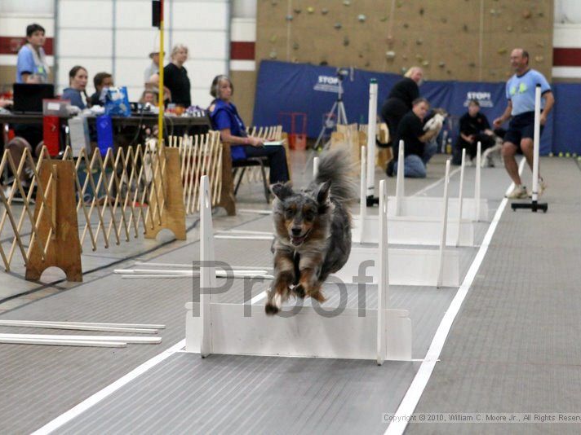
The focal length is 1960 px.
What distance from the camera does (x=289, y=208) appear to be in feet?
28.4

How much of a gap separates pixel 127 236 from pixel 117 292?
13.2ft

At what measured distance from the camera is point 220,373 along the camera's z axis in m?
7.94

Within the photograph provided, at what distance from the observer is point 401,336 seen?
827cm

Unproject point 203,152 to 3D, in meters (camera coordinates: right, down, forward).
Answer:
(-0.86, -0.64, 19.39)

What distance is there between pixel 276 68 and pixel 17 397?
39.3m

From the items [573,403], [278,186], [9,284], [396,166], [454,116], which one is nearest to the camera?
[573,403]

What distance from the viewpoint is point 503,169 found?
113 feet

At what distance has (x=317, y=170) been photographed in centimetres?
1019

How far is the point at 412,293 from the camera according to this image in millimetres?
11442

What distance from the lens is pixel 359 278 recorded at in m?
11.9

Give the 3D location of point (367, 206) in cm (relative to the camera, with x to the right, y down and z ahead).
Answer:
(81, -12, 2055)

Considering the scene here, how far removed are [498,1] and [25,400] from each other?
39.2 metres

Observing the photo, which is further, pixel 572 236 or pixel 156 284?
pixel 572 236

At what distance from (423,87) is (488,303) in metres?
34.6

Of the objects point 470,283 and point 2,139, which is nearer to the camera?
point 470,283

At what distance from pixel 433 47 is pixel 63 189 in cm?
3417

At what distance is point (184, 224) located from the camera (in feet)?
52.5

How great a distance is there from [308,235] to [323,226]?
0.14 meters

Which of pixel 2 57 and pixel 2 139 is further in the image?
pixel 2 57

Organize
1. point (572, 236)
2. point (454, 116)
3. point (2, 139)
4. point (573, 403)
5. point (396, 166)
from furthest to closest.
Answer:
1. point (454, 116)
2. point (396, 166)
3. point (2, 139)
4. point (572, 236)
5. point (573, 403)

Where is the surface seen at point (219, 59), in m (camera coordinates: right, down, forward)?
(-1.69, -3.78, 46.96)

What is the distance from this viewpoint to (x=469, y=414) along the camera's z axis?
269 inches
